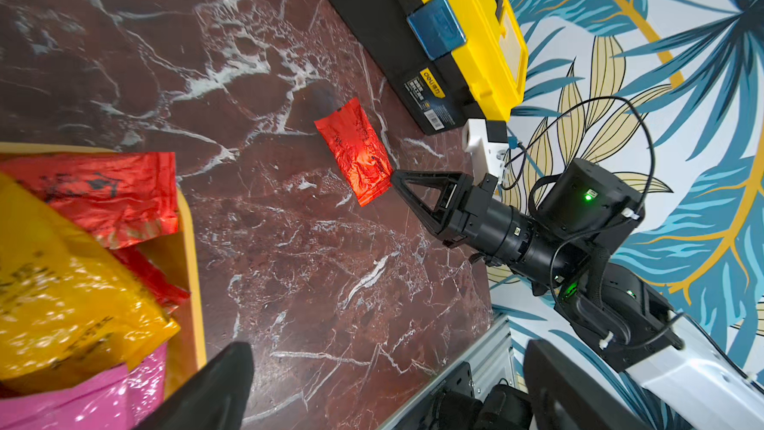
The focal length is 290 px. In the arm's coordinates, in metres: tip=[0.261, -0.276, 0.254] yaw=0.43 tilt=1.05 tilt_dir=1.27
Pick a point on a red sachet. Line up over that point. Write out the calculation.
Red sachet: pixel (349, 134)
Spot straight below the gripper: (204, 305)
Gap right in the picture ≈ 0.117 m
Gap up in the picture ≈ 0.153 m
Picture right, in the arm's axes = (cos(yaw), sin(yaw)) = (cos(0.43), sin(0.43)) = (0.909, 0.417)
Picture up, in the arm's axes = (-sin(yaw), cos(yaw)) = (-0.417, 0.909)
Move = gap right * picture right + gap up * picture up = 0.117 * (0.909, 0.417) + 0.153 * (-0.417, 0.909) = (0.043, 0.188) m
Target = tip + move = (0.261, -0.276) + (0.043, 0.188) = (0.304, -0.088) m
Length of the move = sqrt(0.043^2 + 0.188^2) = 0.193 m
Lined up before moving (within 0.02 m)? 0.193 >= 0.02, so no
